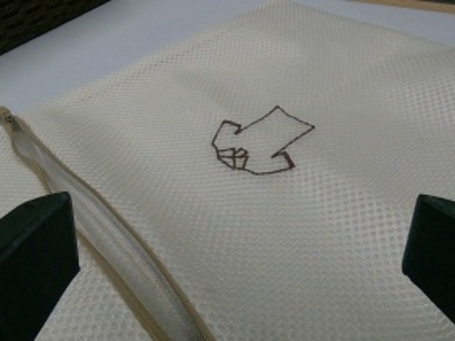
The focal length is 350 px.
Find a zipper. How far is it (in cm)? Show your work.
Position in the image: (158, 301)
Endpoints: (103, 258), (136, 234)
Span in the image = sqrt((136 - 103)^2 + (258 - 234)^2) = 41 px
Physical span ≈ 1.9 cm
Depth = focal length * physical span / span in the image = 350 * 1.9 / 41 = 16.2 cm
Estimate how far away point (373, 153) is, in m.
0.21
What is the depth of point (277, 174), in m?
0.20
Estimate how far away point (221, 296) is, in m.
0.15
